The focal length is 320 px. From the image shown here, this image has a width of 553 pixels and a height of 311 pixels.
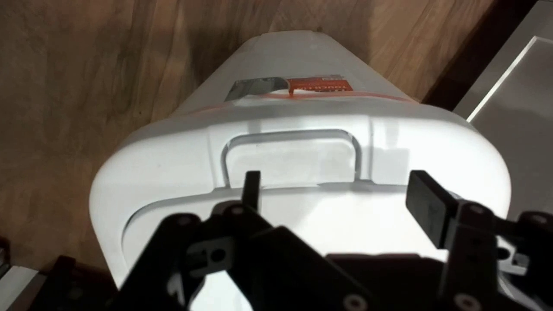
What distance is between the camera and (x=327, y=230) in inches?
8.96

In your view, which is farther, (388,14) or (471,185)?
(388,14)

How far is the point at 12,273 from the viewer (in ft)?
3.630

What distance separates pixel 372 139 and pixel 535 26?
56.0 cm

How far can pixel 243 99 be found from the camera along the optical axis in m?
0.231

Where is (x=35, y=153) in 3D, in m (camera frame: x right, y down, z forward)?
(-0.684, -0.009, 0.893)

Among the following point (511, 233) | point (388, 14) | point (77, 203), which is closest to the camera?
point (511, 233)

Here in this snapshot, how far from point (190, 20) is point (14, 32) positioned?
41.0cm

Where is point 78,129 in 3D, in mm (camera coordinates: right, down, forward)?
(-537, -72, 853)

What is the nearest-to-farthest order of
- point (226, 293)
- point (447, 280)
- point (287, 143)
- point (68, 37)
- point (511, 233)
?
point (447, 280), point (511, 233), point (287, 143), point (226, 293), point (68, 37)

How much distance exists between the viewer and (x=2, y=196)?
97.4 centimetres

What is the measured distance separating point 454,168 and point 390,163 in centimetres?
4.1

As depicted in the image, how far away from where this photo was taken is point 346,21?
70.1 centimetres

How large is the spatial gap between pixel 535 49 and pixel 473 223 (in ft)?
1.922

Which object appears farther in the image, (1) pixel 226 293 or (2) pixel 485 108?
(2) pixel 485 108

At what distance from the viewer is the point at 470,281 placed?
7.5cm

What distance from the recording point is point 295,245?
0.092 metres

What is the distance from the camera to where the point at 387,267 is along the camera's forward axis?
0.093 metres

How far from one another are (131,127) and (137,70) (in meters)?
0.162

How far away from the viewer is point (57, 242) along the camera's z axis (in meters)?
1.068

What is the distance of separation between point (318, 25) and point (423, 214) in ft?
2.112

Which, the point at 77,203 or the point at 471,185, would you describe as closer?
the point at 471,185

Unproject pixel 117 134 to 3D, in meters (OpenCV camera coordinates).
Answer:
(-0.437, -0.058, 0.861)
